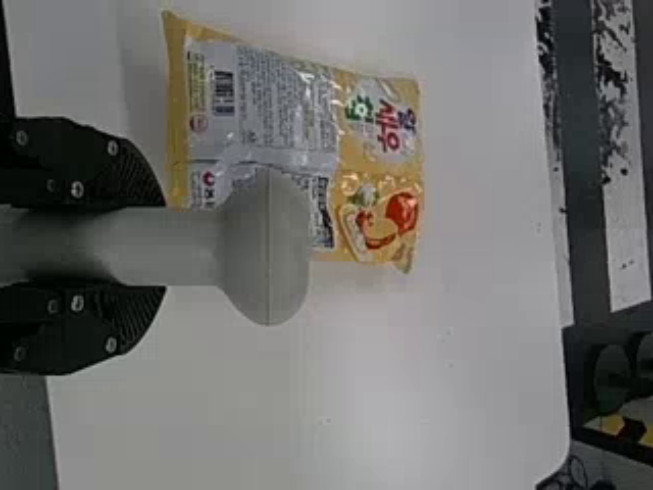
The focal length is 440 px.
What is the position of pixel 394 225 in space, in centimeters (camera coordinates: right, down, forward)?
(5.9, -1.7, 38.8)

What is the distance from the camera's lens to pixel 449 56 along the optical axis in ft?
1.670

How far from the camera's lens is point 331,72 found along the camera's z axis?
353 mm

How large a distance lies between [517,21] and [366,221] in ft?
1.278

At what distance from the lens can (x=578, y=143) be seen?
204.9 centimetres

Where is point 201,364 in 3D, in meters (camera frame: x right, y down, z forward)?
(-0.100, 0.095, 0.348)

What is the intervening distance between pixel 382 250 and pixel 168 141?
7.63 inches

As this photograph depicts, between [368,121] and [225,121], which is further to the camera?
[368,121]

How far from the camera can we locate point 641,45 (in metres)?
2.395

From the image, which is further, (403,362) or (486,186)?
(486,186)

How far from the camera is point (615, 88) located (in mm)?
2239

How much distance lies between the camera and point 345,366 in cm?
42.2

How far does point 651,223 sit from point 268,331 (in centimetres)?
271.5

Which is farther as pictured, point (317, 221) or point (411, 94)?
point (411, 94)

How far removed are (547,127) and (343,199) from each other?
1.873 metres

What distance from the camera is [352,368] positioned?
0.426 metres

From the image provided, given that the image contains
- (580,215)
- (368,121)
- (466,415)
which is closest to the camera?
(368,121)

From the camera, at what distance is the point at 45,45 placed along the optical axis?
0.967 ft

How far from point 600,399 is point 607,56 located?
1.629 meters

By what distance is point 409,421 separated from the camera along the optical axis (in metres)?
0.463

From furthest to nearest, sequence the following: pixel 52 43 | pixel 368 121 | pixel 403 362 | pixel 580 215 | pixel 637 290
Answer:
1. pixel 637 290
2. pixel 580 215
3. pixel 403 362
4. pixel 368 121
5. pixel 52 43

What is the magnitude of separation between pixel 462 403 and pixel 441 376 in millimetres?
47

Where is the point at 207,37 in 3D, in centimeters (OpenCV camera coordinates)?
(-8.6, -14.9, 31.2)
